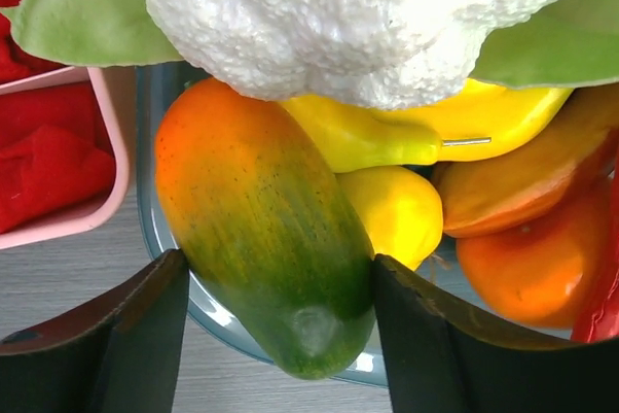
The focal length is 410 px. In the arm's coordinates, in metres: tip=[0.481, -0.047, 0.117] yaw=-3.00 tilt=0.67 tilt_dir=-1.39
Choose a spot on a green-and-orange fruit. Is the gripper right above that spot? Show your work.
Green-and-orange fruit: at (259, 232)
Where the gripper would land: (281, 262)
Offset right in the image: about -0.004 m
Offset up in the image: about 0.019 m
Image right, in the arm's axes = (cos(yaw), sin(yaw)) = (cos(-3.00), sin(-3.00)) = (-0.990, -0.141)
Image up, in the arm's axes = (-sin(yaw), cos(yaw)) = (0.141, -0.990)
Move = offset right * image right + offset up * image up = -0.004 * (-0.990, -0.141) + 0.019 * (0.141, -0.990) = (0.007, -0.018) m
Goal = tip + move = (0.481, -0.047) + (0.007, -0.018) = (0.488, -0.065) m
Distance to move = sqrt(0.007^2 + (-0.018)^2) = 0.019 m
Lined up (within 0.02 m)? 0.019 < 0.02, so yes
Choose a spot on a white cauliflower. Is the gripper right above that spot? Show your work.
White cauliflower: at (372, 26)
Where the gripper would land: (281, 262)
Offset right in the image: about 0.021 m
Offset up in the image: about 0.069 m
Image right, in the arm's axes = (cos(yaw), sin(yaw)) = (cos(-3.00), sin(-3.00)) = (-0.990, -0.141)
Image up, in the arm's axes = (-sin(yaw), cos(yaw)) = (0.141, -0.990)
Move = offset right * image right + offset up * image up = 0.021 * (-0.990, -0.141) + 0.069 * (0.141, -0.990) = (-0.011, -0.071) m
Goal = tip + move = (0.481, -0.047) + (-0.011, -0.071) = (0.470, -0.118) m
Distance to move = sqrt((-0.011)^2 + (-0.071)^2) = 0.072 m
Lined up (within 0.02 m)? 0.072 >= 0.02, so no
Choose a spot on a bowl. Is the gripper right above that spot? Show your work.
Bowl: at (149, 201)
Where the gripper would land: (281, 262)
Offset right in the image: about -0.054 m
Offset up in the image: about 0.020 m
Image right, in the arm's axes = (cos(yaw), sin(yaw)) = (cos(-3.00), sin(-3.00)) = (-0.990, -0.141)
Image up, in the arm's axes = (-sin(yaw), cos(yaw)) = (0.141, -0.990)
Move = offset right * image right + offset up * image up = -0.054 * (-0.990, -0.141) + 0.020 * (0.141, -0.990) = (0.056, -0.012) m
Goal = tip + move = (0.481, -0.047) + (0.056, -0.012) = (0.537, -0.059) m
Distance to move = sqrt(0.056^2 + (-0.012)^2) = 0.057 m
Lined up (within 0.02 m)? 0.057 >= 0.02, so no
